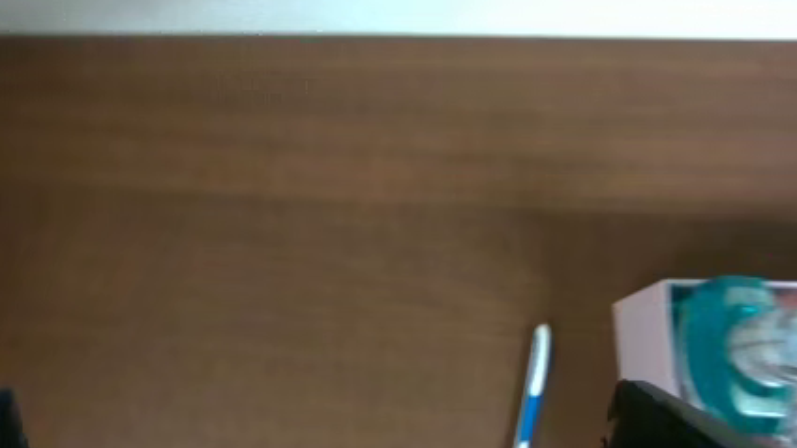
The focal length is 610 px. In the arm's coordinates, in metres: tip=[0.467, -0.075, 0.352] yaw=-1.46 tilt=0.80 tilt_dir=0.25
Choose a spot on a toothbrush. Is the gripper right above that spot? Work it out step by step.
Toothbrush: at (541, 342)
Where the gripper would land: (394, 414)
Error right in the image ≈ 0.103 m
Error up in the image ≈ 0.048 m
Image right, in the arm's axes = (cos(yaw), sin(yaw)) = (cos(-1.46), sin(-1.46)) = (0.111, -0.994)
Image up, in the arm's axes = (-sin(yaw), cos(yaw)) = (0.994, 0.111)
Move = error right × image right + error up × image up = 0.103 × (0.111, -0.994) + 0.048 × (0.994, 0.111) = (0.059, -0.097) m
Target = tip + move = (0.467, -0.075) + (0.059, -0.097) = (0.526, -0.172) m
Length of the move = √(0.059² + (-0.097)²) = 0.114 m
Lined up (within 0.02 m)? 0.114 ≥ 0.02, so no
